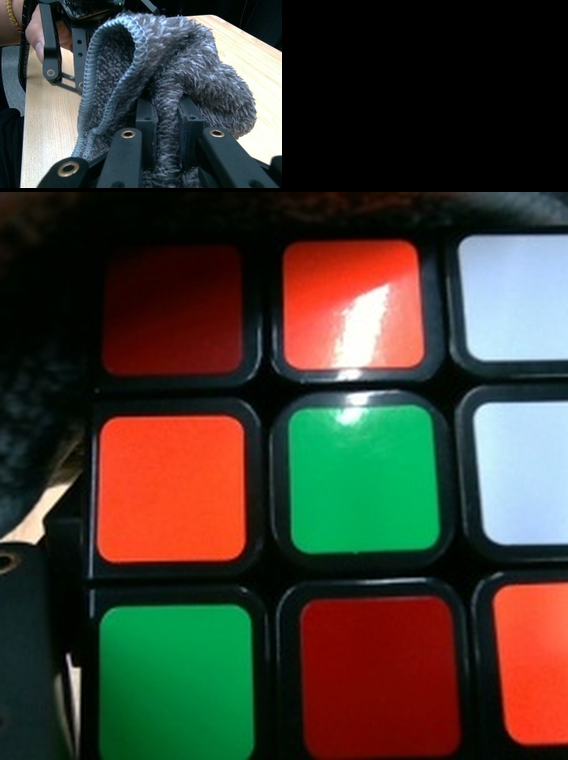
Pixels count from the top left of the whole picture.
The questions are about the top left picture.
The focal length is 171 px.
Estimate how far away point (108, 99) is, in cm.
9.1
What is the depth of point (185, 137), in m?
0.08
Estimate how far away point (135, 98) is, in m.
0.09
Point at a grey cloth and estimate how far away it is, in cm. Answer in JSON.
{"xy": [186, 73], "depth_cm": 8.9}
